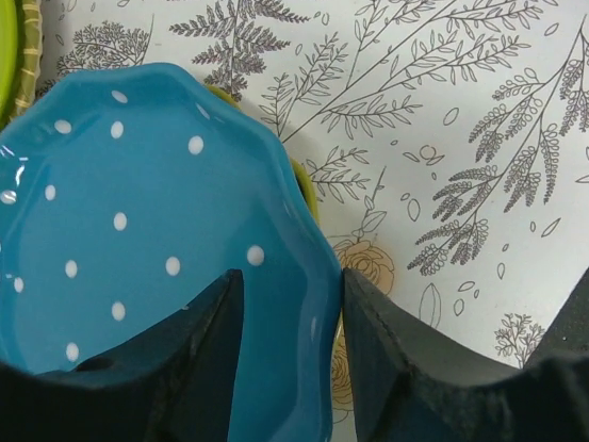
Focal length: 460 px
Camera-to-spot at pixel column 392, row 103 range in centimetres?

18.9 cm

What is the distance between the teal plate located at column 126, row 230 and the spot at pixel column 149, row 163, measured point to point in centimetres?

3.0 cm

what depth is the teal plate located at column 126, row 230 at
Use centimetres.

19.4 cm

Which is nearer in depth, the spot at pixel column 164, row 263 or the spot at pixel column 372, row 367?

the spot at pixel column 372, row 367

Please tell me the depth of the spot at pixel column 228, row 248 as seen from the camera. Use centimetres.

17.7 cm

